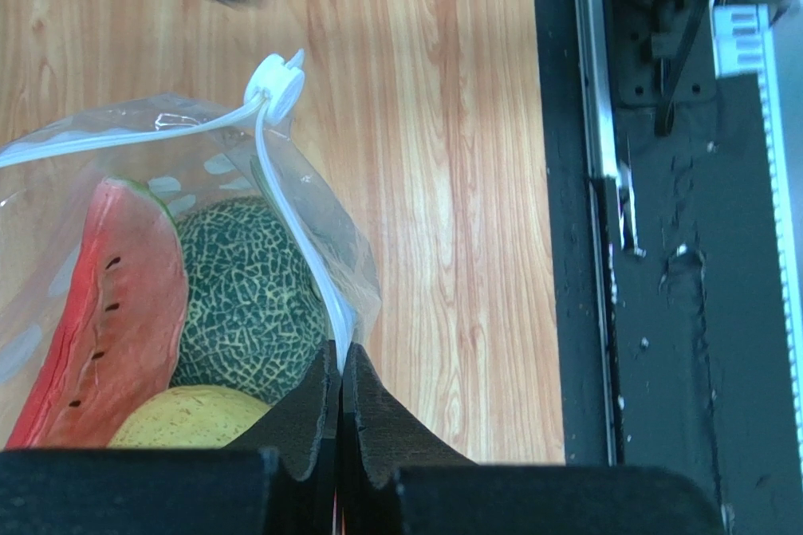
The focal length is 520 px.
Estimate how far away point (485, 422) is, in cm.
35.6
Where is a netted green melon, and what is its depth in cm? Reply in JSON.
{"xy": [247, 299], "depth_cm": 19.7}
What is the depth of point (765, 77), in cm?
36.8
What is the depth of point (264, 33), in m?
0.380
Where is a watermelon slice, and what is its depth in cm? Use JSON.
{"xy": [115, 323], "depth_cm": 18.0}
